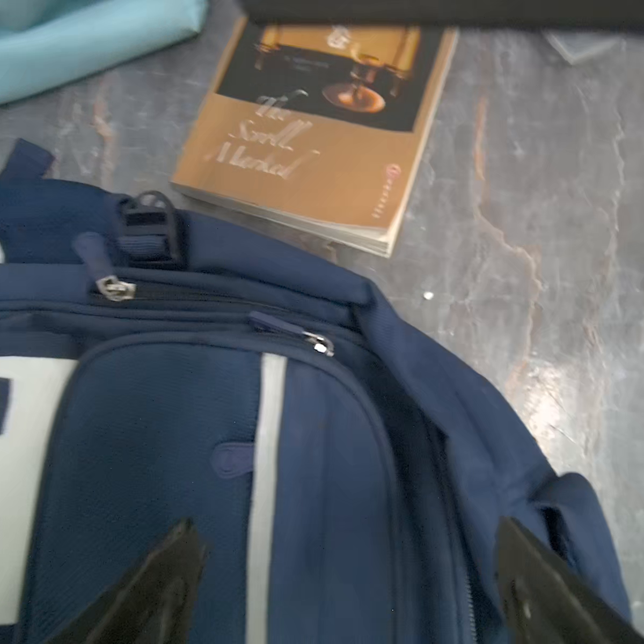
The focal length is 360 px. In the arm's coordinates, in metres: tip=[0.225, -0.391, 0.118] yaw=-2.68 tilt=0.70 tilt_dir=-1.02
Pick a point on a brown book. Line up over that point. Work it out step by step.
Brown book: pixel (304, 146)
Spot straight below the gripper: (354, 497)
Gap right in the picture ≈ -0.030 m
Gap up in the picture ≈ 0.179 m
Picture right, in the arm's axes = (cos(yaw), sin(yaw)) = (cos(-2.68), sin(-2.68)) = (-0.895, -0.445)
Picture up, in the arm's axes = (-sin(yaw), cos(yaw)) = (0.445, -0.895)
Move = gap right × picture right + gap up × picture up = -0.030 × (-0.895, -0.445) + 0.179 × (0.445, -0.895) = (0.107, -0.147) m
Target = tip + move = (0.225, -0.391) + (0.107, -0.147) = (0.332, -0.538) m
Length of the move = √(0.107² + (-0.147)²) = 0.182 m
Lined up already (within 0.02 m)? 0.182 ≥ 0.02, so no
